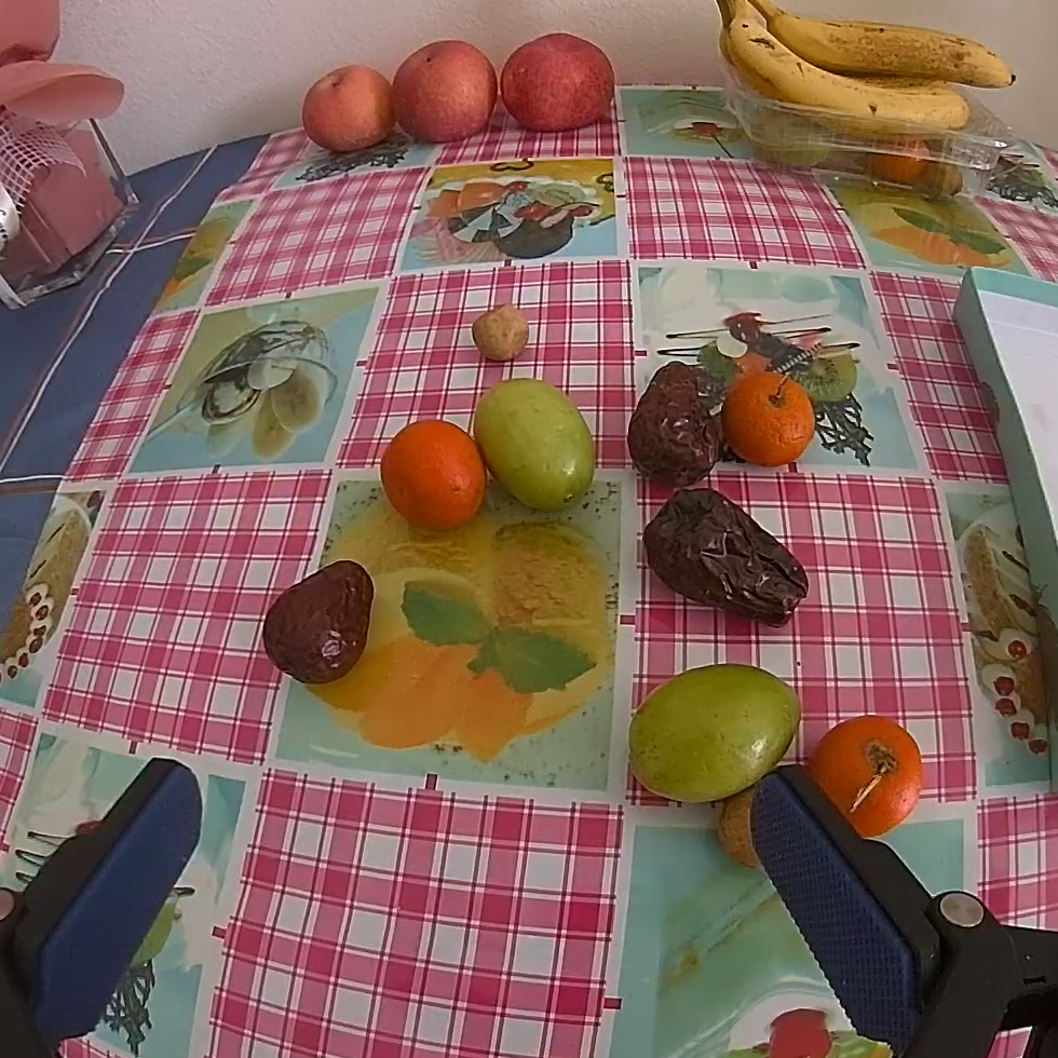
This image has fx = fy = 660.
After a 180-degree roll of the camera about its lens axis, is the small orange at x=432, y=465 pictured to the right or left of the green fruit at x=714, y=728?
right
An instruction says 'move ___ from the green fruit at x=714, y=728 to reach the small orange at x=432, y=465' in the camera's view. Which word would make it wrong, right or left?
right
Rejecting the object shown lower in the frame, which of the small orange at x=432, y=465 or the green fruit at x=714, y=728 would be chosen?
the small orange
